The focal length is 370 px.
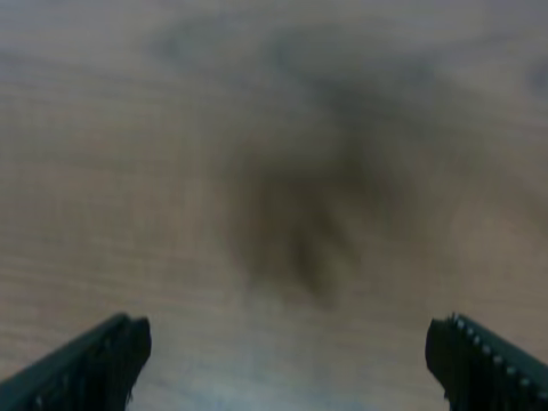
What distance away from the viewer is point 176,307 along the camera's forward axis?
236mm

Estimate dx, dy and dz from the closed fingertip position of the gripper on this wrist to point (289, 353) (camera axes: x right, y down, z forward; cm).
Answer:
(0.6, 5.6, 13.0)

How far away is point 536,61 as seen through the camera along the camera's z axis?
277 millimetres

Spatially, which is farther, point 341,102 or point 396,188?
point 341,102

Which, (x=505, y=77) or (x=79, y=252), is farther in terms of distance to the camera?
(x=505, y=77)

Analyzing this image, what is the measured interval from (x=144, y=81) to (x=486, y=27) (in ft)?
0.896

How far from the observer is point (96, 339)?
0.080 meters

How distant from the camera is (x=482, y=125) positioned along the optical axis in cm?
26.4

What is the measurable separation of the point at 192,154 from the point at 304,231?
0.315ft

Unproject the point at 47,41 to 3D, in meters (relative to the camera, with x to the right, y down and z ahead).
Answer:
(-0.179, -0.130, 0.299)

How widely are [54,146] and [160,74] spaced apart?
93 millimetres

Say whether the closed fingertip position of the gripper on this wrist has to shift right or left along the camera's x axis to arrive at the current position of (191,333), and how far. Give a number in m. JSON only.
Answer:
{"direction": "left", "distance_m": 0.054}

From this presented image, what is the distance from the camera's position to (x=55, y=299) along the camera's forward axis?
9.49 inches

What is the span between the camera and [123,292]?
24.1 cm

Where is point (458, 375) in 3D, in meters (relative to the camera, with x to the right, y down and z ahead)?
(0.043, 0.040, 0.085)

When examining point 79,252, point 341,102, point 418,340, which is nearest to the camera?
point 418,340

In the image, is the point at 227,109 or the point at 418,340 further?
the point at 227,109

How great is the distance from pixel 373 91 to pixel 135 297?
0.220m

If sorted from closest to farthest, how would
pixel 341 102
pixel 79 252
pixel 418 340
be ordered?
1. pixel 418 340
2. pixel 79 252
3. pixel 341 102

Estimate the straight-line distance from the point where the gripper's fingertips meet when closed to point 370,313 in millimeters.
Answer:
150

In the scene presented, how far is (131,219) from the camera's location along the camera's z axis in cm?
25.4

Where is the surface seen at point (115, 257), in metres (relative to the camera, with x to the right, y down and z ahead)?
(-0.103, 0.034, 0.247)

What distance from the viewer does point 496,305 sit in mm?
228

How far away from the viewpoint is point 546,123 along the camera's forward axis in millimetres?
262

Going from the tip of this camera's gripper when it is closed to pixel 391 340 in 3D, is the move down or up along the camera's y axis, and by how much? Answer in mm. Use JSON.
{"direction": "down", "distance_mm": 50}

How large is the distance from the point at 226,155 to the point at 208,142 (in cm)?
1.7

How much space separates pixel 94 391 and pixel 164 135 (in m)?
0.215
